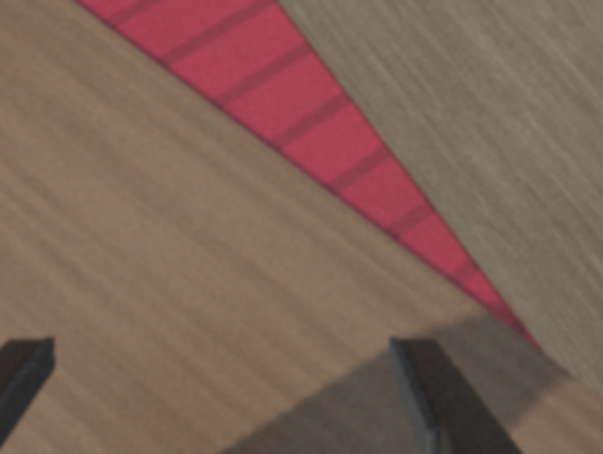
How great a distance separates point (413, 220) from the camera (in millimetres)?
259

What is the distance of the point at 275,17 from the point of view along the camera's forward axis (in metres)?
0.264

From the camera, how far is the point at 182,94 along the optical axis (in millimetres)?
253

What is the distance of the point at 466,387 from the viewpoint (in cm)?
11.6

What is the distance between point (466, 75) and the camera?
1151 mm
